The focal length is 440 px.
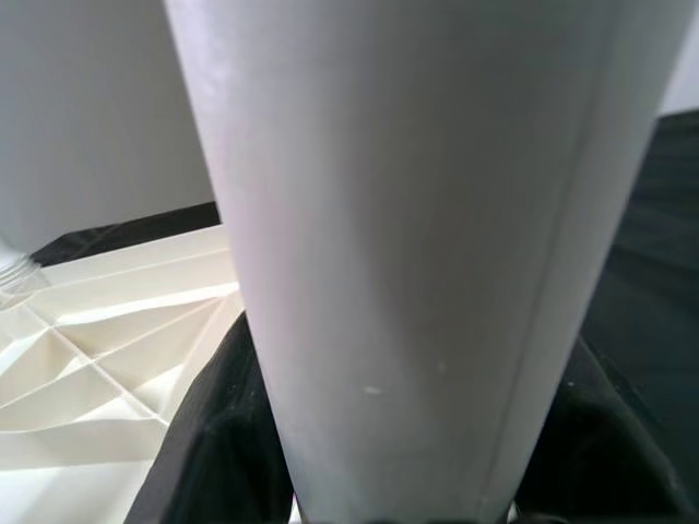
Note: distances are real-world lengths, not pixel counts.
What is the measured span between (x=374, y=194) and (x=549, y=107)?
18 millimetres

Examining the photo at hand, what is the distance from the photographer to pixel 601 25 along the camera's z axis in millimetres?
38

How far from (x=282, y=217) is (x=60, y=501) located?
0.858 ft

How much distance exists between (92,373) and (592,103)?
0.320 metres

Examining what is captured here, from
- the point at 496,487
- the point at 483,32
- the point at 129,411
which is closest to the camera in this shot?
the point at 483,32

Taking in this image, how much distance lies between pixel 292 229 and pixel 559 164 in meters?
0.028

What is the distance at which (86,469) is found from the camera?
0.792 ft

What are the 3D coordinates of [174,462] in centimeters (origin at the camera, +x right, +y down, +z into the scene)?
(-2.3, 2.6, 5.6)

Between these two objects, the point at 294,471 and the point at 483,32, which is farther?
the point at 294,471

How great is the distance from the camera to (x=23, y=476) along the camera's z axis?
24.9 centimetres

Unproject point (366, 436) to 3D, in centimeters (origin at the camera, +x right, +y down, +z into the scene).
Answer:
(0.2, 2.2, 5.4)

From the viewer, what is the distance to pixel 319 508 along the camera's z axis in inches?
2.48

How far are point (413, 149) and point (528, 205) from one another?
1.3cm

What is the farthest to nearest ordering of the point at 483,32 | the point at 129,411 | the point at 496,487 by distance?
the point at 129,411
the point at 496,487
the point at 483,32

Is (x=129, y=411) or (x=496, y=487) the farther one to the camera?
(x=129, y=411)

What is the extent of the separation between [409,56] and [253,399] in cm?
4.7

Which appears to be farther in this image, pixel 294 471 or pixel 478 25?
pixel 294 471

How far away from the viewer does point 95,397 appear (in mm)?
275

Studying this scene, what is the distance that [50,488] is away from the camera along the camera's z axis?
0.236 metres

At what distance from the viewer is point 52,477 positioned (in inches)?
9.55

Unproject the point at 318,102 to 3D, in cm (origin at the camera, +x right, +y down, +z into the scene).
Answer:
(-0.3, -1.4, 4.1)

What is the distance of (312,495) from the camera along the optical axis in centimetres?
6.2

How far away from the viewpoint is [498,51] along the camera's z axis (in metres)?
0.037
